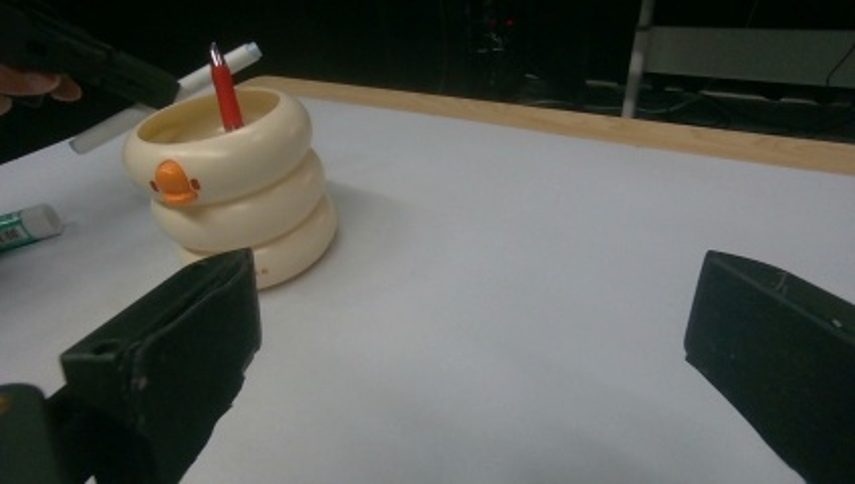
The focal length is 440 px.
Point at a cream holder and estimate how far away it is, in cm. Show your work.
Pixel: (232, 184)
Edge pixels: (153, 214), (322, 166)
Size in the image = sqrt((322 - 153)**2 + (214 - 166)**2) = 176 px
Physical size ~ 9.6 cm
Distance from the camera = focal length * physical size / size in the image = 440 * 9.6 / 176 = 24.0 cm
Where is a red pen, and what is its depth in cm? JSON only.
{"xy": [220, 75], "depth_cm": 26.4}
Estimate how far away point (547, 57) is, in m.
1.831
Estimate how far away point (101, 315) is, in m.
0.269
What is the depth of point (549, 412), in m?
0.192
